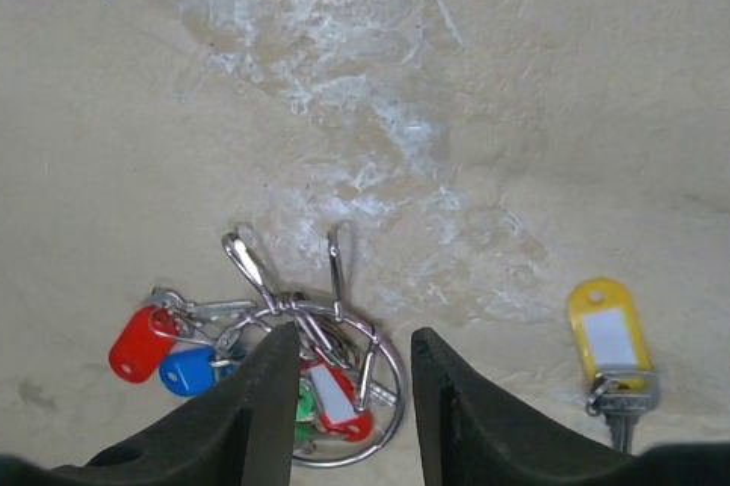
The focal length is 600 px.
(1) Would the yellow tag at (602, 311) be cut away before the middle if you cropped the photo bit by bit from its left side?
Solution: no
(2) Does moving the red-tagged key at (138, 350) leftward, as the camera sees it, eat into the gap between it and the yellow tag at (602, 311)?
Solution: no
